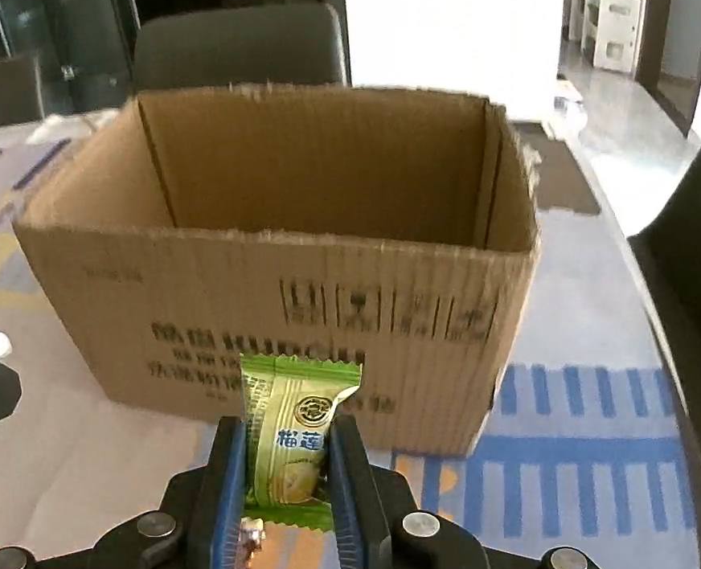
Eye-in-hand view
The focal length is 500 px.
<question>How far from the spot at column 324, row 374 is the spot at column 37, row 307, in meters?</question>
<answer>0.359 m</answer>
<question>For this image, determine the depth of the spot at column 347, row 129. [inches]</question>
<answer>11.5 in</answer>
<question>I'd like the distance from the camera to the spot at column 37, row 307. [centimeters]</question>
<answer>36.7 cm</answer>
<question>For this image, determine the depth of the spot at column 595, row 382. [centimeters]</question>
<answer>30.1 cm</answer>
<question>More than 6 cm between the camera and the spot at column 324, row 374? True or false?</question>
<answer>true</answer>
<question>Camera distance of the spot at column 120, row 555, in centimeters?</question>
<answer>6.2 cm</answer>
